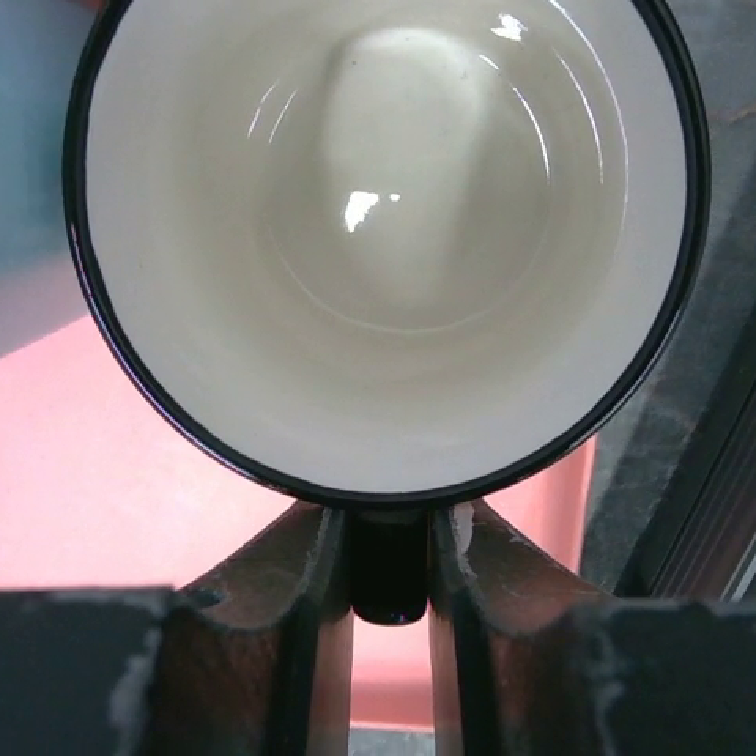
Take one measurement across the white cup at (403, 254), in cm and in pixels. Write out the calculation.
Actual size ≈ 8.8 cm
Edge pixels: (74, 254), (696, 254)
Size in pixels = 696 - 74 = 622 px
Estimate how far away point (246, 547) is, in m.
0.09
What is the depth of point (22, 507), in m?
0.22
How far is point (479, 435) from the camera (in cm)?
10.6
